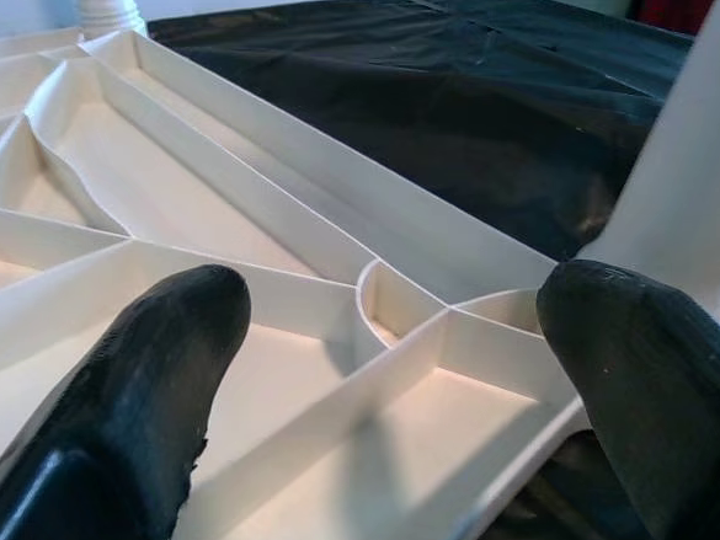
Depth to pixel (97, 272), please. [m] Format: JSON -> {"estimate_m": 0.190}
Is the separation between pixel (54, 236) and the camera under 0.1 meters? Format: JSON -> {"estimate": false}
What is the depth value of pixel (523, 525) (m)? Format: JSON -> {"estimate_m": 0.152}
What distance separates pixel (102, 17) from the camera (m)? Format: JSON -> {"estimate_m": 0.404}
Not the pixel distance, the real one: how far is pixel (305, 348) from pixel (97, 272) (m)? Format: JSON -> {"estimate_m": 0.084}
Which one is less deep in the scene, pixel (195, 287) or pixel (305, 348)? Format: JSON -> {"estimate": "pixel (195, 287)"}
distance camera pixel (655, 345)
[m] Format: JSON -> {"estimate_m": 0.072}
